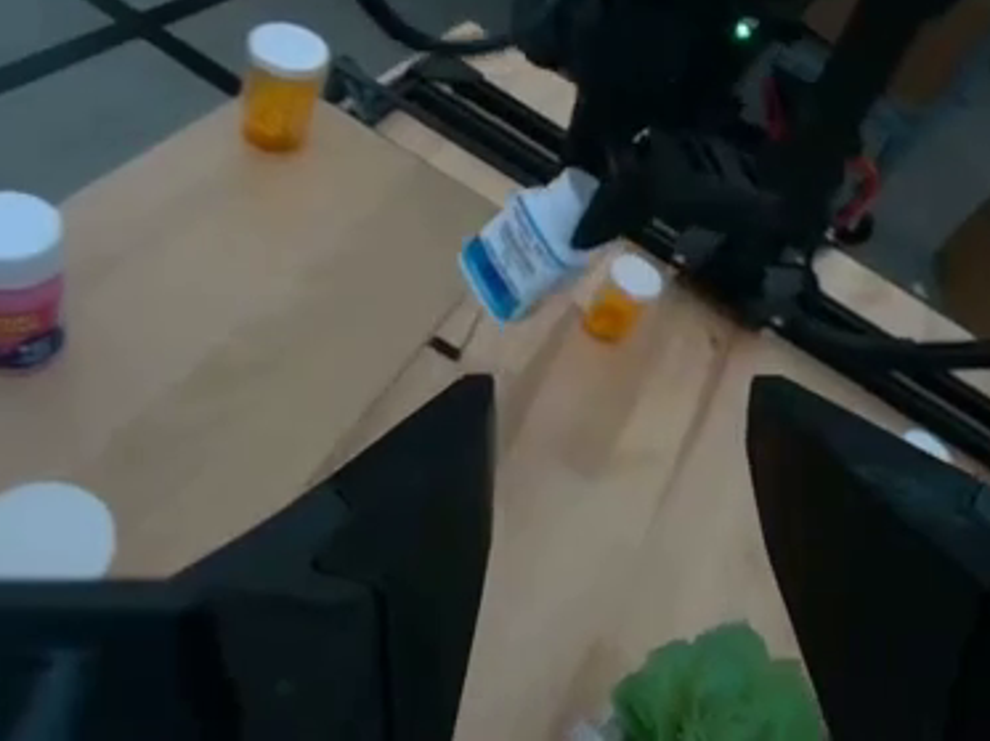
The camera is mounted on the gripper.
(1) I need to center on the pinkish medicine bottle seen at (x=6, y=224). Shift left or right? Reply in plain English.
Solution: Should be left.
(2) In the left-right direction, how far is the white bottle seen at (x=521, y=261) from the fingers? Report lengths in mm. No need to be exact. Reply in plain English.
Solution: Roughly 28 mm to the left.
(3) Going 500 mm along the direction the fingers point: short of the white bottle seen at (x=521, y=261) still?
Solution: Nope
(4) What's the camera depth reading for the pinkish medicine bottle seen at (x=6, y=224)? Report lengths in mm. No need to be exact. Reply in plain English.
Solution: Somewhere near 334 mm.
